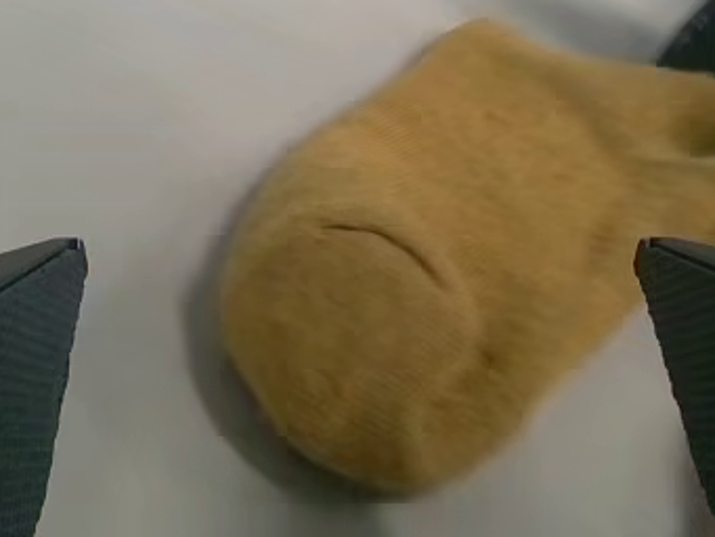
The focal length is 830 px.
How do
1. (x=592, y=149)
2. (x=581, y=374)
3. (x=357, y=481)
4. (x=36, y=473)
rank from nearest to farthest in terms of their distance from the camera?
(x=36, y=473), (x=357, y=481), (x=581, y=374), (x=592, y=149)

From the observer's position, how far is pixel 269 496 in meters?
0.124

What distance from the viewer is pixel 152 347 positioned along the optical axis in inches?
5.24

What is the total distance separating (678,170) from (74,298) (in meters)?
0.159

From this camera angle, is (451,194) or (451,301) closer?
(451,301)

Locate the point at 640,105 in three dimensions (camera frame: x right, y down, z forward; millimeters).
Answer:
(74, -42, 218)

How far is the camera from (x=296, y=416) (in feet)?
0.408

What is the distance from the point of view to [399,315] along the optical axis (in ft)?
0.420

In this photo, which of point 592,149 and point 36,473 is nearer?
point 36,473

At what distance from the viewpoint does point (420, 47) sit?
238mm

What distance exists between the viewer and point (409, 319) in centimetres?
12.8

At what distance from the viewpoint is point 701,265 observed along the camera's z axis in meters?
0.093

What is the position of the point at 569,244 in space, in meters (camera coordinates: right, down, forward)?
(0.044, -0.005, 0.177)

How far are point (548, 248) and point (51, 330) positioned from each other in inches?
4.38

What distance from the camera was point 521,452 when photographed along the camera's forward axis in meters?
0.144

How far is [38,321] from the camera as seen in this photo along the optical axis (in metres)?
0.084

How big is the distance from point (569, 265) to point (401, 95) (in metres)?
0.057

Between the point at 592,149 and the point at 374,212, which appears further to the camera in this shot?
the point at 592,149

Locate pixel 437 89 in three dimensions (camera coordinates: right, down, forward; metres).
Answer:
(0.020, -0.044, 0.203)

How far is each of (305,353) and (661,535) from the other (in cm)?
6.9

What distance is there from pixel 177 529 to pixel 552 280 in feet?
0.287

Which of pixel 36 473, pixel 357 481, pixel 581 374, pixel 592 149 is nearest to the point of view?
pixel 36 473

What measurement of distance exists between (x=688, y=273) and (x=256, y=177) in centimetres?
10.1
